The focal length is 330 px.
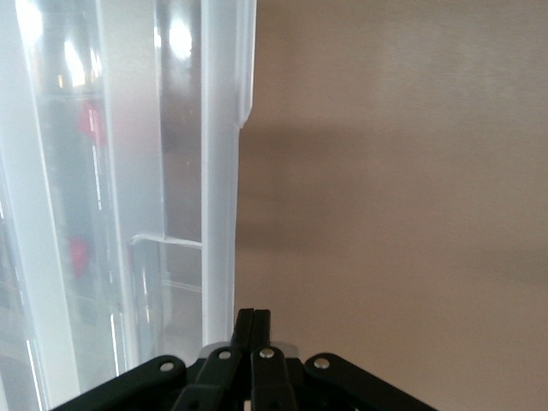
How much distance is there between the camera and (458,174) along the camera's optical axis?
26.5 cm

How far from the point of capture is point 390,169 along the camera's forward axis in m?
0.278

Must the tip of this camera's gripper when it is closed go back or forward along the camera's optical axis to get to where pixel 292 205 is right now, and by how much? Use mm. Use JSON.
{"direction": "forward", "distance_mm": 146}

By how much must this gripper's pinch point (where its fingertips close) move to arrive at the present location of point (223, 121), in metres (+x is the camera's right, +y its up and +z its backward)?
(-0.016, 0.104, -0.009)

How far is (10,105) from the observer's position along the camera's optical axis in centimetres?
19.9

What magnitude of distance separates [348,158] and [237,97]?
0.140 m

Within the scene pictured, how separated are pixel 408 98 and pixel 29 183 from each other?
27.8 centimetres

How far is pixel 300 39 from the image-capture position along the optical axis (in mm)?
266

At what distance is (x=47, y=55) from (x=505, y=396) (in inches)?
18.38

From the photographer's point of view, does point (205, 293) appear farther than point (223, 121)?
Yes

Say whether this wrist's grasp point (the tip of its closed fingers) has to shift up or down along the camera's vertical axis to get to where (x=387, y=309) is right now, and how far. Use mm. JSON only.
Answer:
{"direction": "down", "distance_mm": 38}

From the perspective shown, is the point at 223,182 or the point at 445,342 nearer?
the point at 223,182

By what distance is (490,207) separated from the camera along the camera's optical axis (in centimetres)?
26.6

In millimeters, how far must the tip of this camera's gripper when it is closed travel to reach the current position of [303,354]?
221

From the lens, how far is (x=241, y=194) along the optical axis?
1.047 feet

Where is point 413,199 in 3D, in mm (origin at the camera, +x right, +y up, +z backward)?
(117, 7, -280)

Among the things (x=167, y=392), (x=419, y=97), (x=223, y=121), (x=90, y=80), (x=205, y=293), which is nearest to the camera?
(x=167, y=392)

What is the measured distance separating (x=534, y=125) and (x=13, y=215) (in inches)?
14.39

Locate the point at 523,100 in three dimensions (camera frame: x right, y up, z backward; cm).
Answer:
(18.1, 7.8, -24.0)

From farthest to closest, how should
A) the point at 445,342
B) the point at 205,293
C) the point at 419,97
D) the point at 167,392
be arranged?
1. the point at 445,342
2. the point at 419,97
3. the point at 205,293
4. the point at 167,392

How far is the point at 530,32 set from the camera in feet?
0.746

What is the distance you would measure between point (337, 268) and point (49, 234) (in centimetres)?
23.7

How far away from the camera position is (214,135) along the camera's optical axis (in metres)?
0.173

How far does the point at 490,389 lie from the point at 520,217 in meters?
0.172

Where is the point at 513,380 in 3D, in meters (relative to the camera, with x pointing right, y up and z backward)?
(0.219, -0.161, -0.303)

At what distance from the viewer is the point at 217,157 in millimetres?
178

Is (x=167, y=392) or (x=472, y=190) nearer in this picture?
(x=167, y=392)
